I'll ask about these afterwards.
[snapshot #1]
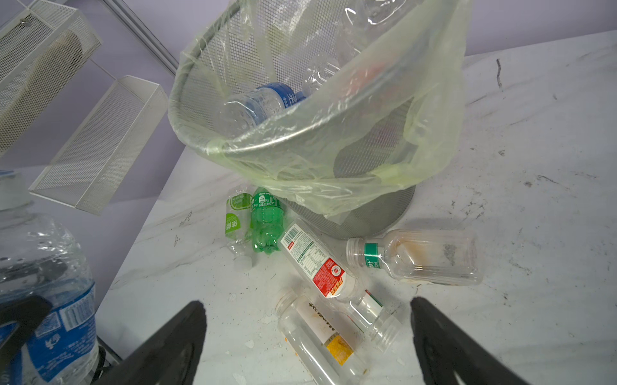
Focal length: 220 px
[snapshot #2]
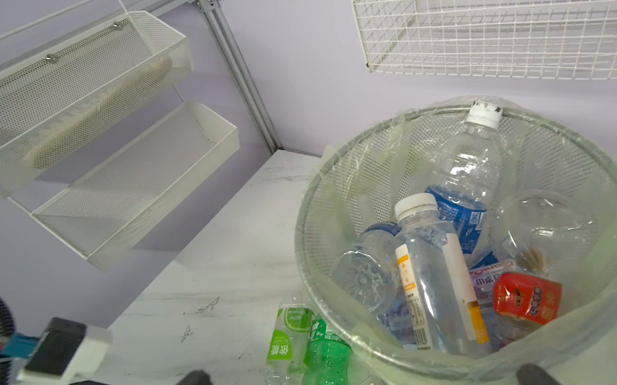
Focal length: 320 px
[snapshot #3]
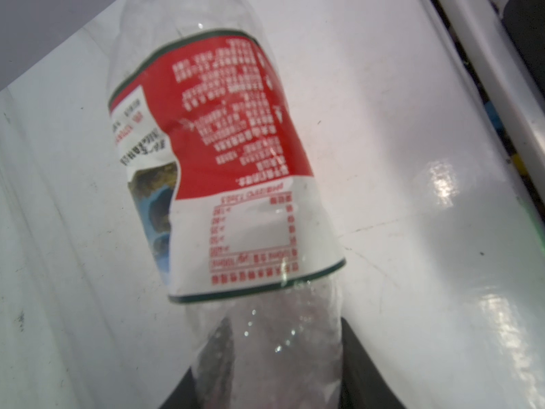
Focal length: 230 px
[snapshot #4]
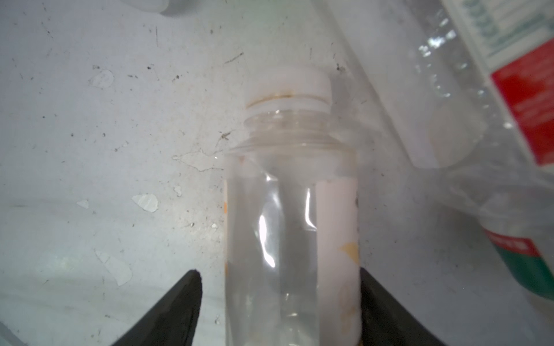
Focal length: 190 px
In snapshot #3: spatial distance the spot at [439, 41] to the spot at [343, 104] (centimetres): 4.8
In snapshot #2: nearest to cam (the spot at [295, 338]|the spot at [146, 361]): spot at [295, 338]
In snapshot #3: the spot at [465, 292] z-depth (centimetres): 8.6
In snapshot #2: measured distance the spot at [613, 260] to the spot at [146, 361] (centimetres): 68.0
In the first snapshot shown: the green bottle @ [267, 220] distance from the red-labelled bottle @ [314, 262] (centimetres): 12.3
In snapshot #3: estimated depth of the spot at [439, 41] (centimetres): 9.8
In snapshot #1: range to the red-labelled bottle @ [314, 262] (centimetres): 31.2
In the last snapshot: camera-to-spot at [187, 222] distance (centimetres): 12.5
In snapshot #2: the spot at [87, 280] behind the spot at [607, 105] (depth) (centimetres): 31.4
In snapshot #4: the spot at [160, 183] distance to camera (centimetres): 12.7
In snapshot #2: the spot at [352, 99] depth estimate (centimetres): 67.5
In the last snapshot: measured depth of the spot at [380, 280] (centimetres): 11.4
